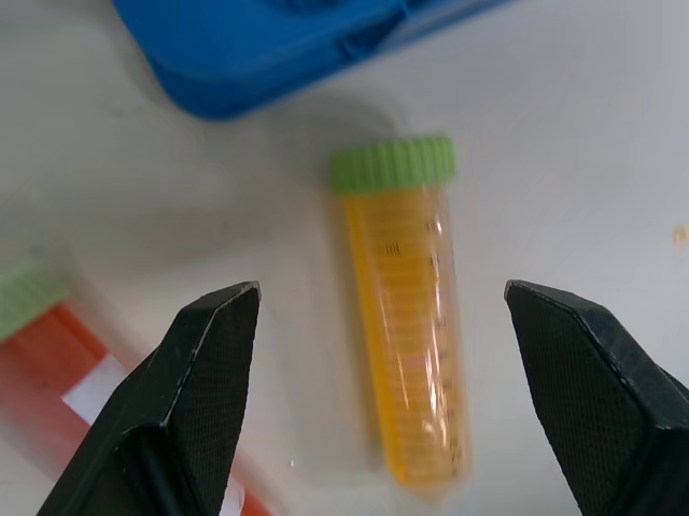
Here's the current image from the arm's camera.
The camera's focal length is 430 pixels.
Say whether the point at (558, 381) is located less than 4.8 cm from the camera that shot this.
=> no
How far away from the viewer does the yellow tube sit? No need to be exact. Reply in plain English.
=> Close to 14 cm.
